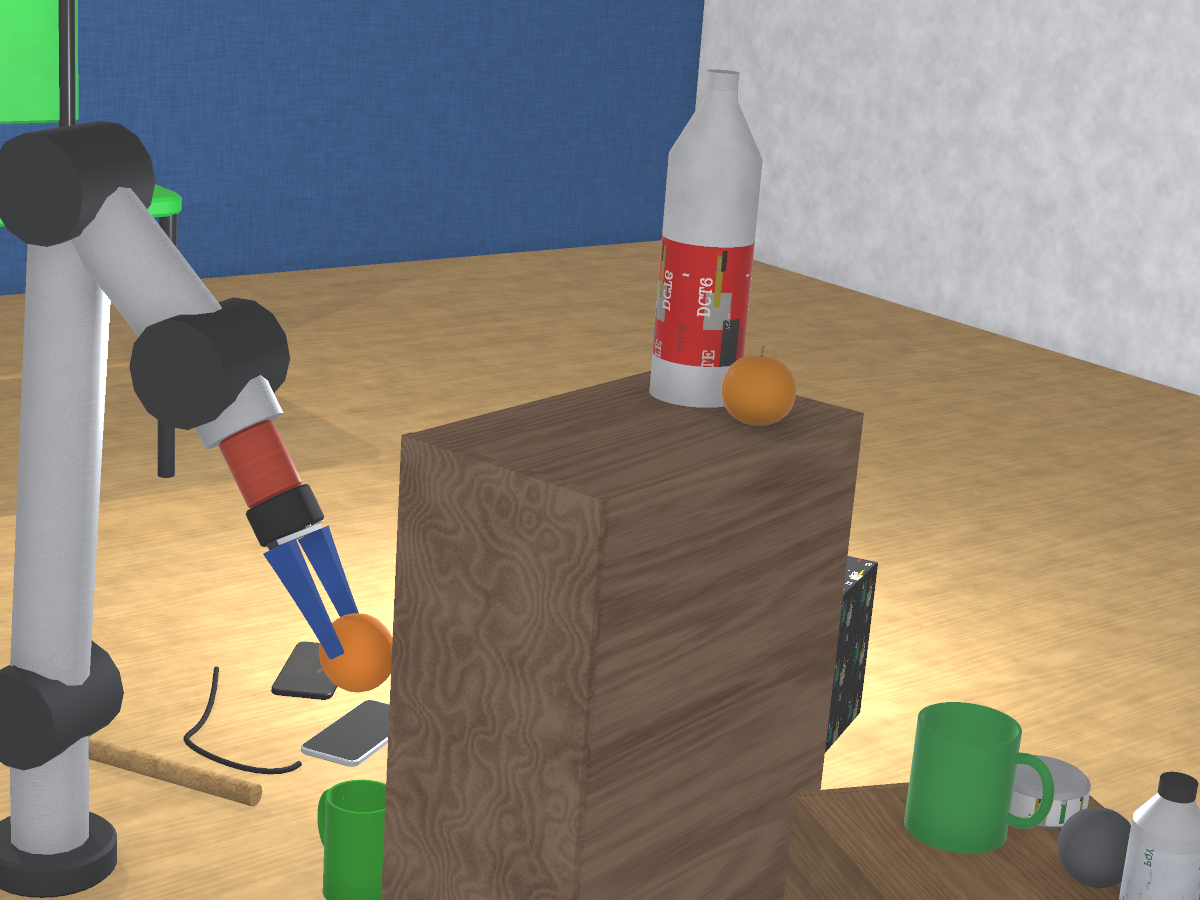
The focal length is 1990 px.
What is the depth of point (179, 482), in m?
3.215
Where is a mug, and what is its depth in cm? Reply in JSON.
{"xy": [352, 839], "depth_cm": 197.5}
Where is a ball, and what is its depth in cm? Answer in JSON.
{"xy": [1094, 846], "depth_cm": 164.7}
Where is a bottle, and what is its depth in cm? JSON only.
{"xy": [1165, 844], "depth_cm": 158.8}
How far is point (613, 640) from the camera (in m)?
1.663
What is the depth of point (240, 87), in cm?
453.2
